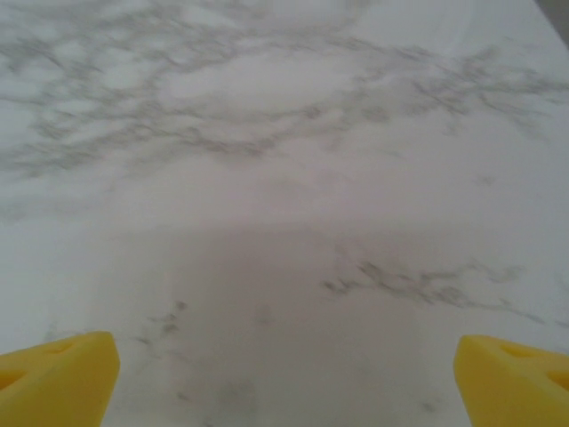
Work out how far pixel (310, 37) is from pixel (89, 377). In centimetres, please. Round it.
About 23 cm, straight-line.
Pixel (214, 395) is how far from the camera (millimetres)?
Pixel (214, 395) sits about 138 mm away.
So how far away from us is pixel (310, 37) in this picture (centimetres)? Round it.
Approximately 24 cm.
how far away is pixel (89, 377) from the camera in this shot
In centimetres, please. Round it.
Looks like 8 cm.
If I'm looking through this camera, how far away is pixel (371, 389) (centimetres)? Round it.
Roughly 14 cm from the viewpoint.
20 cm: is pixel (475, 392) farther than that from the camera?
no
